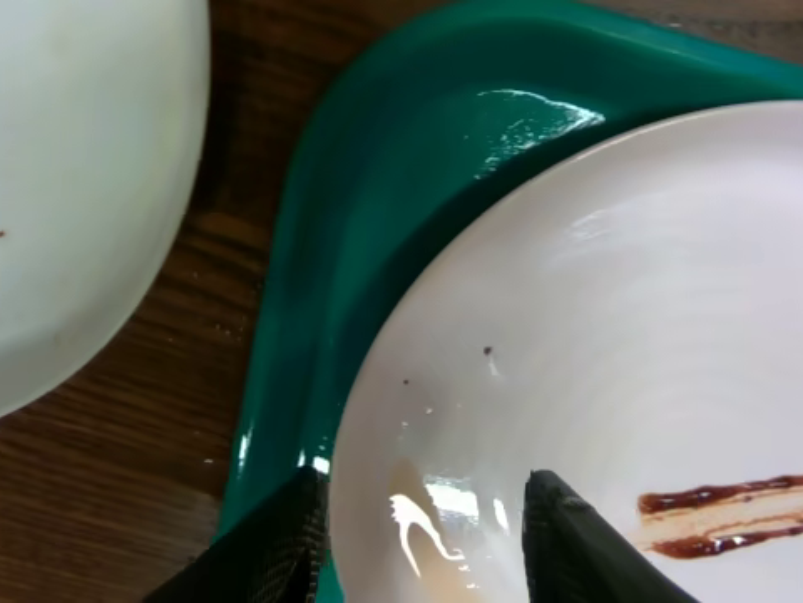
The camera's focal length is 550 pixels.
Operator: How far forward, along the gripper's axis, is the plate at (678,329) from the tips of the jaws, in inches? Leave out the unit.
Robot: 1.9
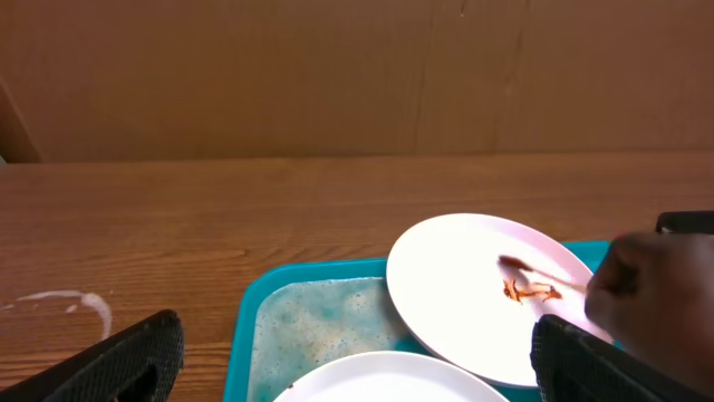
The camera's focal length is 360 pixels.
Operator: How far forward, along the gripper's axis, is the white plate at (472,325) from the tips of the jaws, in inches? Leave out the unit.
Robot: 6.1
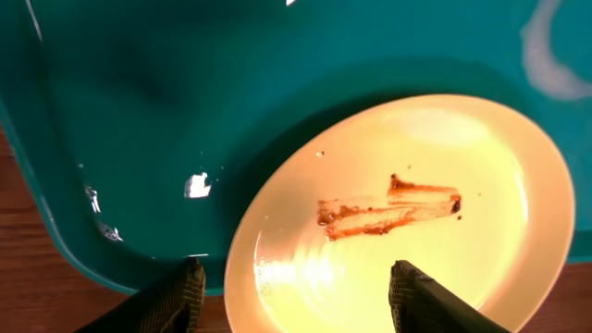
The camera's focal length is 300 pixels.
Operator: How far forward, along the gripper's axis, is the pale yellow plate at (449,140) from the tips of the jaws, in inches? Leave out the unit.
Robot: 2.6
